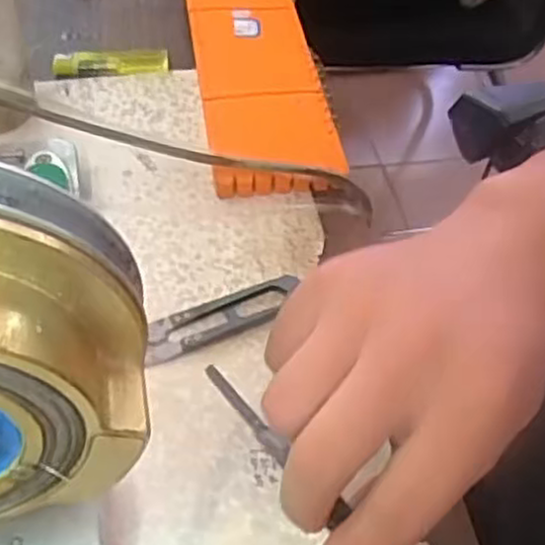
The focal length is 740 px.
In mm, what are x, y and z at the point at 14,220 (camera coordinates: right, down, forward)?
(-56, -12, 160)

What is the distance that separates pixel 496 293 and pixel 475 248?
2.5 centimetres

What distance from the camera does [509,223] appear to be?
303 millimetres

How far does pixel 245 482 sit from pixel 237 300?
0.09 metres

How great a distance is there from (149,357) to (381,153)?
4.623 feet

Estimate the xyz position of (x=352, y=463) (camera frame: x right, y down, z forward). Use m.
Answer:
(0.026, 0.060, 0.246)

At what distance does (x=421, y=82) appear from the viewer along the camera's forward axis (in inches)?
62.27

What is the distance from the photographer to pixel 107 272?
0.589ft

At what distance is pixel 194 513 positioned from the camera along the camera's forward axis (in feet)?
1.05

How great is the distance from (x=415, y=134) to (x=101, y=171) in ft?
4.40

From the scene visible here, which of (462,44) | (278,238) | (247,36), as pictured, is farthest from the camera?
(462,44)

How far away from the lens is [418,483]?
9.96 inches

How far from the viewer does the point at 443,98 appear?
1643mm

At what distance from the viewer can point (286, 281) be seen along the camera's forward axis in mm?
393

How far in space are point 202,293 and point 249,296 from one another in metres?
0.03

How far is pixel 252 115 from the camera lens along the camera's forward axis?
457 mm

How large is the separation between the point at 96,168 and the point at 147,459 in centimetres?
18.9

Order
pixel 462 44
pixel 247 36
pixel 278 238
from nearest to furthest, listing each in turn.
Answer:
pixel 278 238
pixel 247 36
pixel 462 44

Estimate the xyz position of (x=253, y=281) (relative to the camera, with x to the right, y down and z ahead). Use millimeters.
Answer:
(-10, 4, 401)

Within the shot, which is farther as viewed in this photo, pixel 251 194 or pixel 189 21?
pixel 189 21

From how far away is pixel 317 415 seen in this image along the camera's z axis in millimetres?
250

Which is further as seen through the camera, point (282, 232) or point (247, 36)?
point (247, 36)
